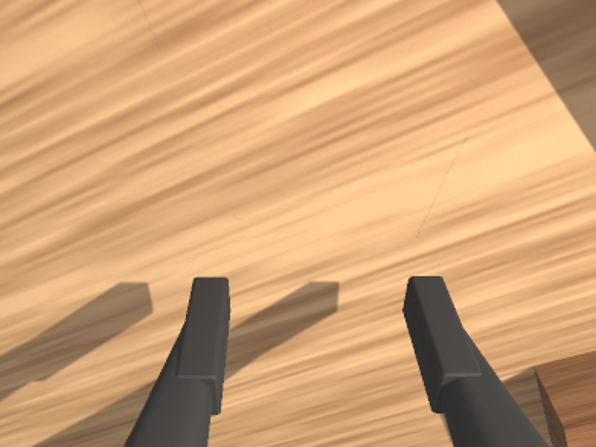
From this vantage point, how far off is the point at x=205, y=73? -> 11.6 cm.
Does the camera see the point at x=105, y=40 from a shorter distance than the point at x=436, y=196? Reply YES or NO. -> YES.
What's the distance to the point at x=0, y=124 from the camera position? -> 12.2 cm.
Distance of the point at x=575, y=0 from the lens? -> 10.9 cm.
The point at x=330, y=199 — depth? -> 13.3 cm.
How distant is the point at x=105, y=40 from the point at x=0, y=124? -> 3.4 cm.
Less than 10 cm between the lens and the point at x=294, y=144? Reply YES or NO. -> NO.
